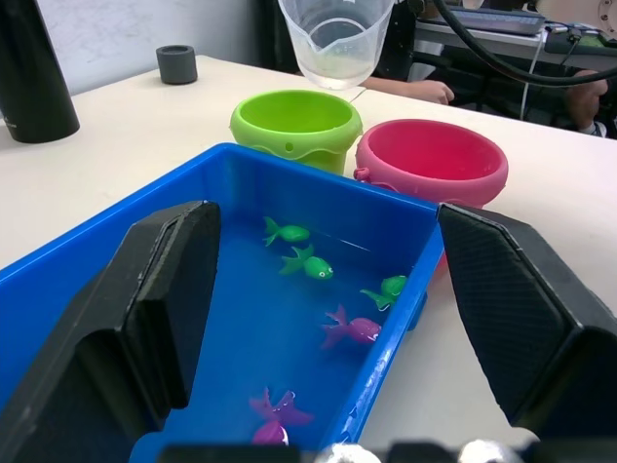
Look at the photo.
Prompt: Is pixel column 267, row 397 more than 400 millimetres from where the picture was taken?
Response: No.

Prompt: From where this photo was taken, how far away is pixel column 45, row 148, in mm? No need to be exact.
Response: 492 millimetres.

Prompt: Find the depth of pixel column 547, row 250. [mm] No need to be exact.
Response: 68 millimetres.

Prompt: Estimate the camera's range to pixel column 329, row 363. [mm] No need to be exact.
Response: 231 millimetres.

Prompt: checking depth order, pixel column 473, row 219 or pixel column 400, row 88 nearer the camera?
Response: Pixel column 473, row 219.

Prompt: Let me know the depth of pixel column 364, row 344. [mm] No need to be exact.
Response: 243 millimetres.

Prompt: How far do you reckon pixel column 267, row 397 is from pixel column 400, row 88, in mm? No need to be exact.
Response: 805 millimetres.

Prompt: Using depth, how far is pixel column 473, row 219 from pixel column 45, row 148, in mm? No need to be exact.
Response: 572 millimetres.

